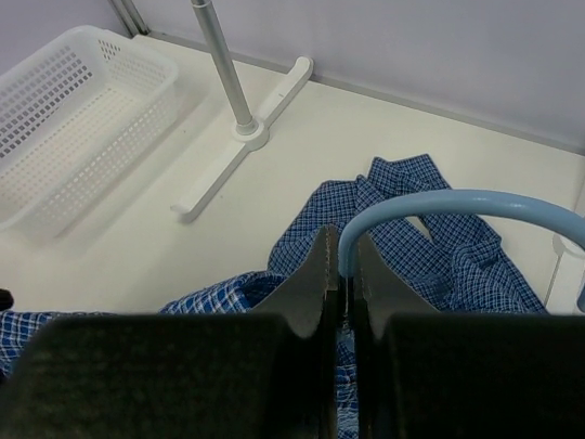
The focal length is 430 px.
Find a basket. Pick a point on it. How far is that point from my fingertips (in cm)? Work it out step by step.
Where the fingertips would meet: pixel (345, 238), depth ~ 14.9 cm
Basket: pixel (92, 98), depth ~ 78.4 cm
Forward = object depth - fingertip depth = 78.4 - 14.9 = 63.5 cm
Right of the fingertips ~ -48.1 cm
Down from the fingertips ~ -17.9 cm
Total distance = sqrt(forward**2 + right**2 + down**2) = sqrt(63.5**2 + (-48.1)**2 + (-17.9)**2) = 81.6 cm
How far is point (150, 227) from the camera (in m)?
0.622
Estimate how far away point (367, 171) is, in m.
0.653
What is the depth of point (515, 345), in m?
0.032
